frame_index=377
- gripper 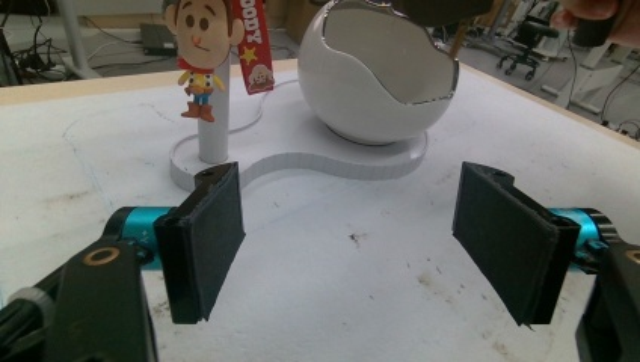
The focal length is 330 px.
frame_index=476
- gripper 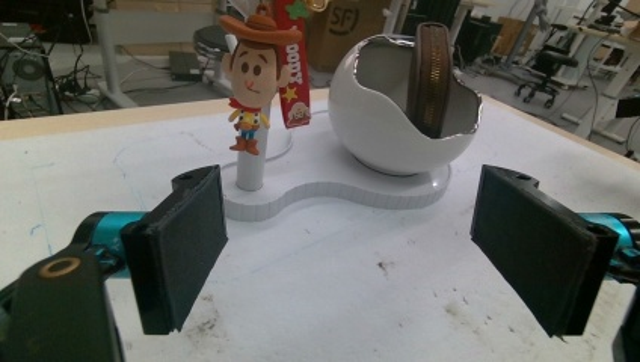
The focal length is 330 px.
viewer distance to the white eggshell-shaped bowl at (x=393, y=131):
25.0 cm
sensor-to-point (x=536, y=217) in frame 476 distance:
7.5 cm
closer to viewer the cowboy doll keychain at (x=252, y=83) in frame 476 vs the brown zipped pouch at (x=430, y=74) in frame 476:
The cowboy doll keychain
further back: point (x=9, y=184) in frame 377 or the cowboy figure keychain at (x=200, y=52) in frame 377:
Point (x=9, y=184) in frame 377
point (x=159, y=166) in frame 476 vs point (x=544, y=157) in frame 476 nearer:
Point (x=159, y=166) in frame 476
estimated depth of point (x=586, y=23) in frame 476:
280.0 cm
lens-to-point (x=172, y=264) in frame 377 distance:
7.2 cm
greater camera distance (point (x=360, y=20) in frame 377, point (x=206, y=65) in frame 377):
Point (x=360, y=20) in frame 377
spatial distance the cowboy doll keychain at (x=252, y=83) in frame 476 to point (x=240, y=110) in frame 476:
1.8 cm
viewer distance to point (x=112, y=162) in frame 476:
26.0 cm
